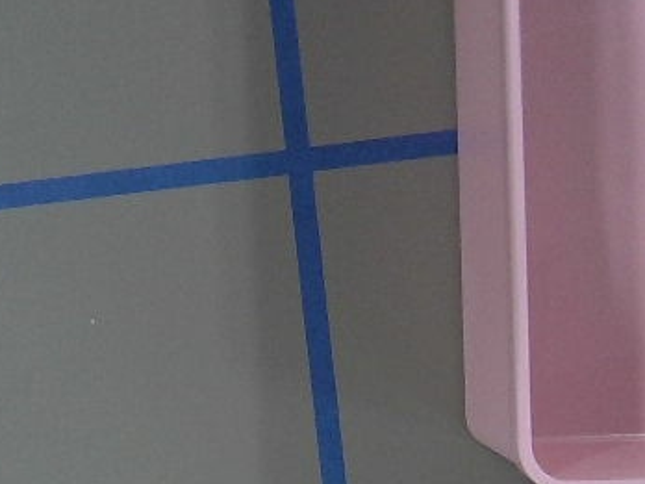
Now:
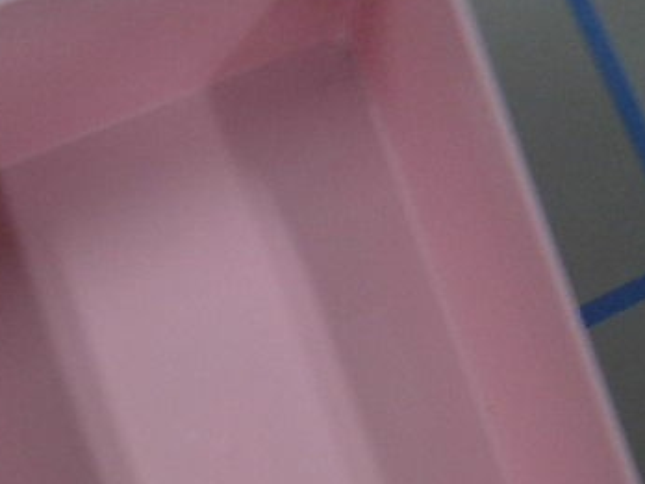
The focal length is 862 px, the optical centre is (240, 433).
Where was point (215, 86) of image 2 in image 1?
out of view
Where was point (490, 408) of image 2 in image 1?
out of view
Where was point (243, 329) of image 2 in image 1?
out of view
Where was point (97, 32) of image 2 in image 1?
out of view
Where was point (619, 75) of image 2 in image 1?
out of view
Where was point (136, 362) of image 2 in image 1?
out of view
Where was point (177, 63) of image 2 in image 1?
out of view
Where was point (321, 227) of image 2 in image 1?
out of view
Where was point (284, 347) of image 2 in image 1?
out of view
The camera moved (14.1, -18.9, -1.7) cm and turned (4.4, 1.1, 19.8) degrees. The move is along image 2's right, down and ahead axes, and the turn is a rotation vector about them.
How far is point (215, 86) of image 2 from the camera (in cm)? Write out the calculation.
In image 1: out of view, so can't triangulate
Depth ≈ 38.0 cm
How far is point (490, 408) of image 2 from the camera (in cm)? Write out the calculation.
In image 1: out of view, so can't triangulate
Depth ≈ 37.4 cm
